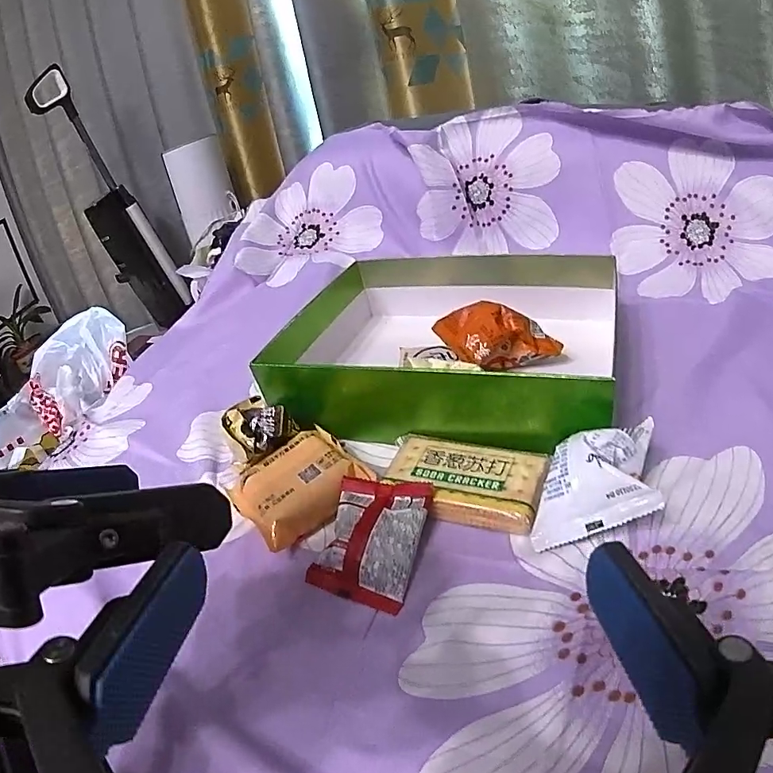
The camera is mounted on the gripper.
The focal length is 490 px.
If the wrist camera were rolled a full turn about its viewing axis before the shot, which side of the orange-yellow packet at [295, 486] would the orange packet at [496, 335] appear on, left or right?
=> right
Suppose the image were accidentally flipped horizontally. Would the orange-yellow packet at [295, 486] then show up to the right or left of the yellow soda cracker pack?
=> right
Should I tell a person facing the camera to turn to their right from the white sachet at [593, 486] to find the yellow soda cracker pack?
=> yes
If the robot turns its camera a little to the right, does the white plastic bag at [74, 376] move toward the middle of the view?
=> no
